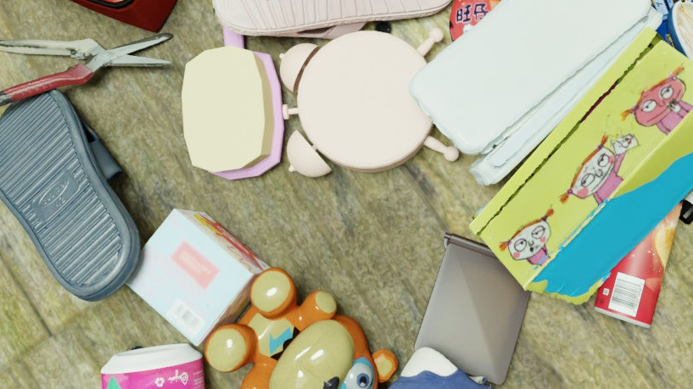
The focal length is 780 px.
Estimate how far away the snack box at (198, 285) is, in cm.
70.5
